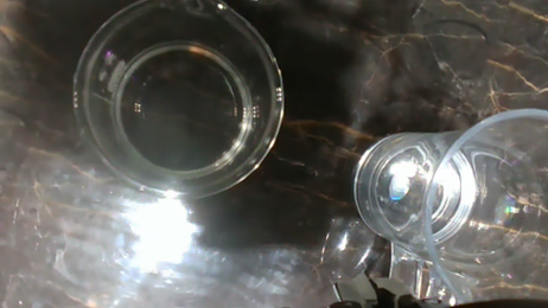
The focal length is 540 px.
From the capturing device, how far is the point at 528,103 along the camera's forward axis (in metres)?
0.37

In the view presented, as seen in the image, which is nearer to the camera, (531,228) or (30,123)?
(531,228)

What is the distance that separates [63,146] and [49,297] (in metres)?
0.09

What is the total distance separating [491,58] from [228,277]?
0.746ft

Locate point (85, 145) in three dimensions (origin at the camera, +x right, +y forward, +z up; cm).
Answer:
(-11.3, 32.5, 0.5)

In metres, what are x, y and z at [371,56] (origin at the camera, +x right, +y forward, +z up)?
(0.063, 0.350, 0.063)

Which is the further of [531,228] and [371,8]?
[371,8]

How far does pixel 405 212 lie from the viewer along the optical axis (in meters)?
0.32

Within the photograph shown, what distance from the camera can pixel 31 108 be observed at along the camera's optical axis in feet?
1.05

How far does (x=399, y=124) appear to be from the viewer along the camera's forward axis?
354mm

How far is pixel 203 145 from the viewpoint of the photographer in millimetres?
329

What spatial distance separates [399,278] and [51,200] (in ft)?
0.74

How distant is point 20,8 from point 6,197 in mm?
110

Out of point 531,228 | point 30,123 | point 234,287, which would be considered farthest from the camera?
point 234,287

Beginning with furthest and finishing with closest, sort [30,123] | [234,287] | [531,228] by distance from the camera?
[234,287], [30,123], [531,228]

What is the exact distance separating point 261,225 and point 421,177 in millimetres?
106

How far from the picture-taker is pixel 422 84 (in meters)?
0.36

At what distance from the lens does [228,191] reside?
33.8cm

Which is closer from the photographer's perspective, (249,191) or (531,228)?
(531,228)

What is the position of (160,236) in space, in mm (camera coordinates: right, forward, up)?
(-70, 332, -51)

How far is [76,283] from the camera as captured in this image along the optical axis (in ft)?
1.07

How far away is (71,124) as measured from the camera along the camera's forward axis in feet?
1.06

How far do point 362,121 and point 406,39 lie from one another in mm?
61
